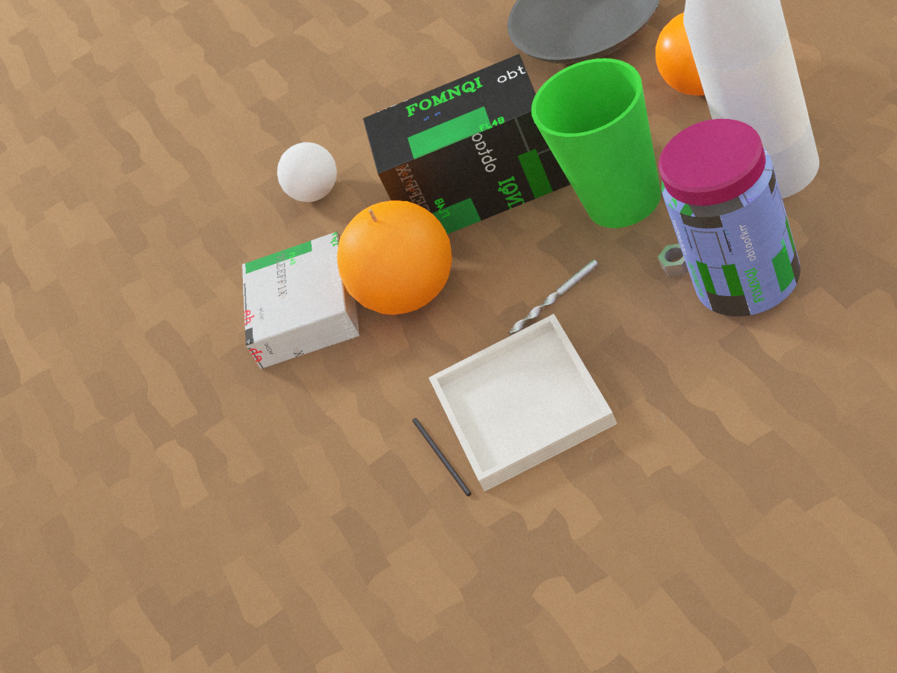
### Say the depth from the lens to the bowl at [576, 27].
Estimated at 132.2 centimeters.

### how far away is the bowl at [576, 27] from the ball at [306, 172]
I'd say 24.3 centimeters.

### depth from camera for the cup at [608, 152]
110.4 centimeters or so.

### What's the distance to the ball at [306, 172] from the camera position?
Roughly 126.2 centimeters from the viewpoint.

